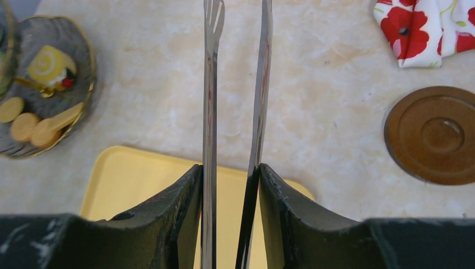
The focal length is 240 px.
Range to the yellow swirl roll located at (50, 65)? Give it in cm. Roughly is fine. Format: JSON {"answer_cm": 36}
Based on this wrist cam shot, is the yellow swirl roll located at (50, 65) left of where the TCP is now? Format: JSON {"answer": true}
